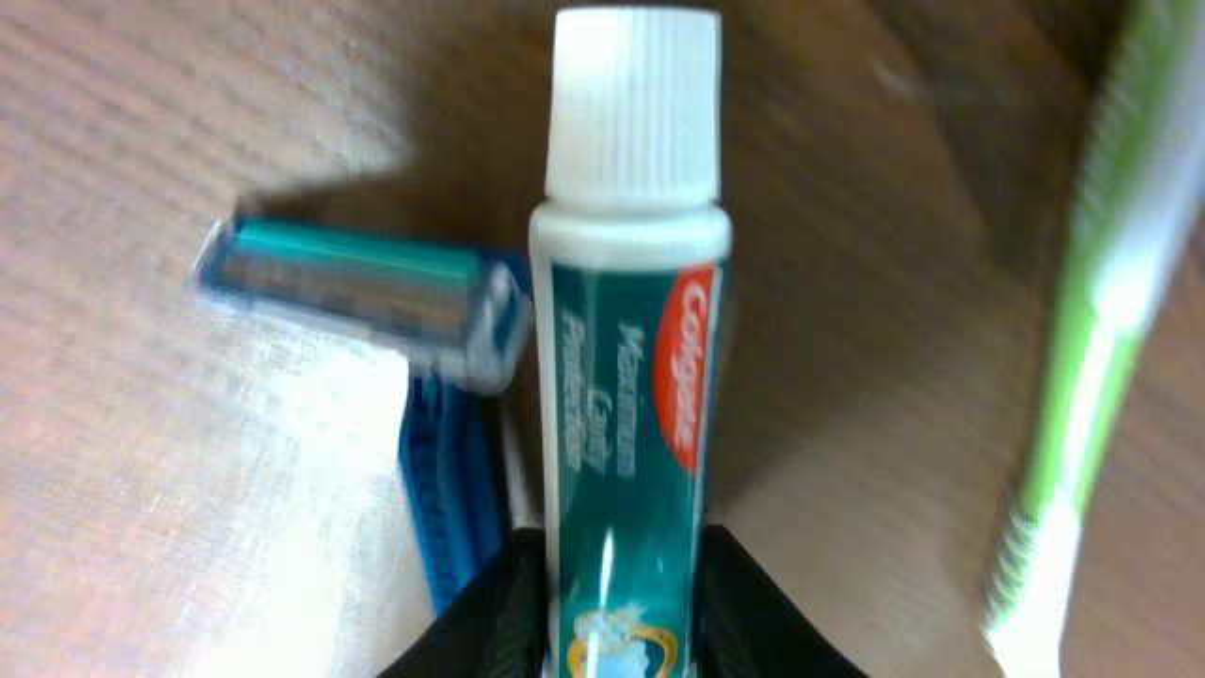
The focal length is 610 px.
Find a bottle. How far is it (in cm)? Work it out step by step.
Pixel: (629, 225)
Opposite edges: (539, 342), (714, 342)
Apparent size = 714 - 539 = 175 px
Physical size ~ 1.9 cm
Depth = focal length * physical size / apparent size = 610 * 1.9 / 175 = 6.6 cm
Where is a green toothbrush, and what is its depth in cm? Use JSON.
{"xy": [1143, 162], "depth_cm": 7.9}
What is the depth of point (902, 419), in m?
0.100
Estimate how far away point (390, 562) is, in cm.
10.7
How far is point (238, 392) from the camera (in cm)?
9.0
